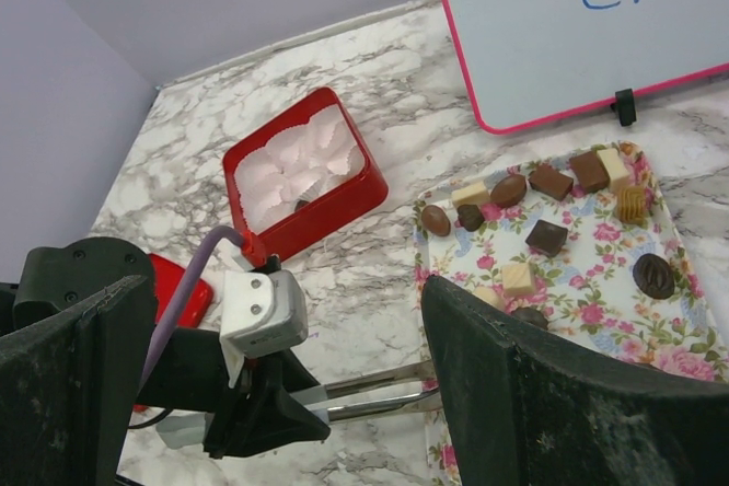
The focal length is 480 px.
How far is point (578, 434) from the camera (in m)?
0.064
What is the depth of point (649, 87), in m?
0.428
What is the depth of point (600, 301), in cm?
38.4
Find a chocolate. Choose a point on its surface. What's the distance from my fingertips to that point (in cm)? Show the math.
Where the fingertips would meet: pixel (285, 287), depth ≈ 14.9 cm
Chocolate: pixel (548, 235), depth ≈ 41.6 cm
Ahead = object depth - fingertip depth = 41.6 - 14.9 = 26.7 cm
Right of the fingertips ≈ 22.2 cm
Down from the fingertips ≈ -1.1 cm
Straight-line distance = √(ahead² + right² + down²) = √(26.7² + 22.2² + (-1.1)²) = 34.7 cm
